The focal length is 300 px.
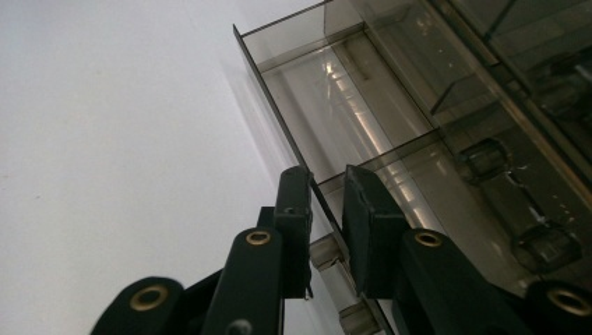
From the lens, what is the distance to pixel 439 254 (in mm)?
60

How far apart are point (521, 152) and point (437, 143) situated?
6.6 centimetres

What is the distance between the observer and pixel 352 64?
0.16 meters

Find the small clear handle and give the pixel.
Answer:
(328, 251)

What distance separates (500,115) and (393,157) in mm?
62

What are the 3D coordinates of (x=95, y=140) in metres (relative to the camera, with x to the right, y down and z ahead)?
(-0.102, -0.014, 0.154)

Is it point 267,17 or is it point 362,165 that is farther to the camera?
point 267,17

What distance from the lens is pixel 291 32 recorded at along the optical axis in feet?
0.56

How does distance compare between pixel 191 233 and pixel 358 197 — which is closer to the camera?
pixel 358 197

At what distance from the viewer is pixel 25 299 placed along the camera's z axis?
0.13m

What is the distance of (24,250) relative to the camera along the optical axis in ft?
0.45

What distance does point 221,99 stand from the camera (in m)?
0.16

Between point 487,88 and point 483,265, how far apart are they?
0.06m

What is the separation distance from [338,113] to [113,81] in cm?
12.5

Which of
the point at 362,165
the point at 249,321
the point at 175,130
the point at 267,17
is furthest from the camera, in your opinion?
the point at 267,17

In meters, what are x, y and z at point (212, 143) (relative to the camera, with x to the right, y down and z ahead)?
(-0.040, -0.012, 0.149)

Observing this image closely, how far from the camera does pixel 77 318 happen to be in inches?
4.89

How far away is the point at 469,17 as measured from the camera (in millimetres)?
74
